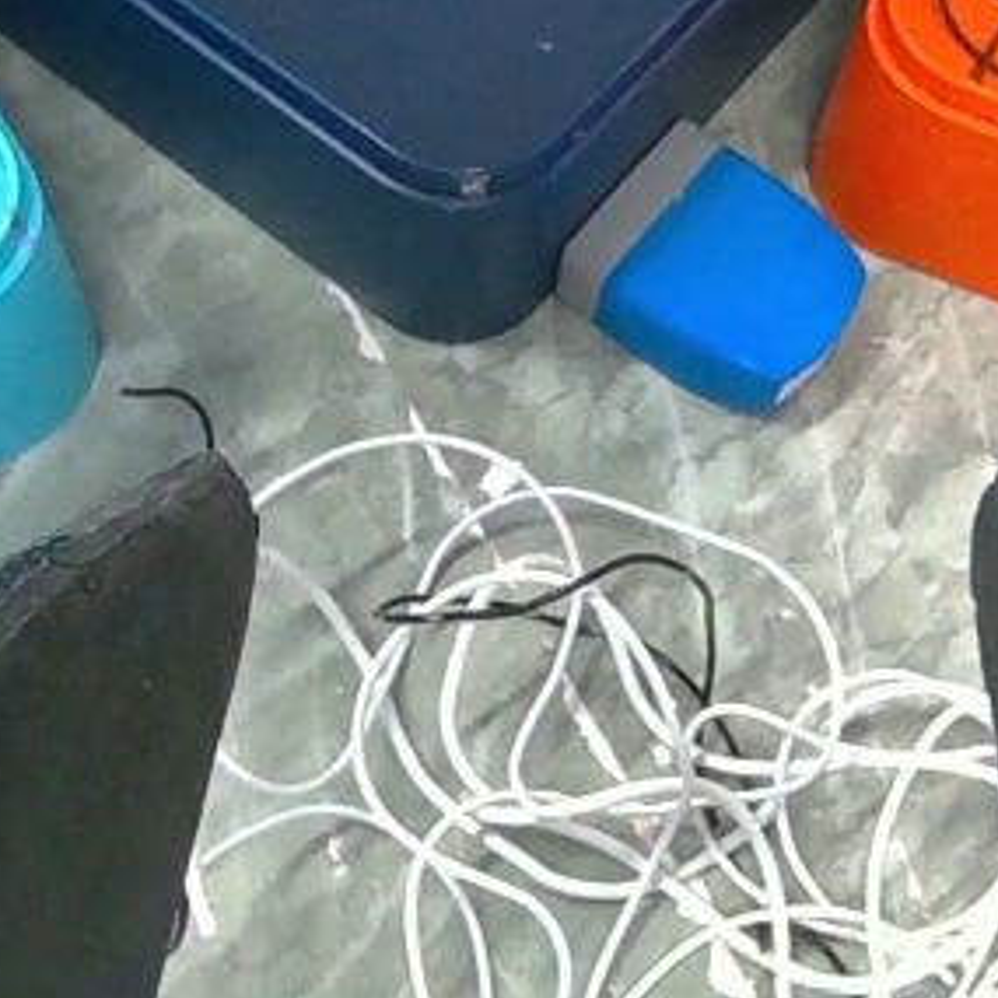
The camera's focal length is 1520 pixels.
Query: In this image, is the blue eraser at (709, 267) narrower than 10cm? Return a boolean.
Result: True
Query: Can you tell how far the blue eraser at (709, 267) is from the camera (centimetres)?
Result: ~29.5cm
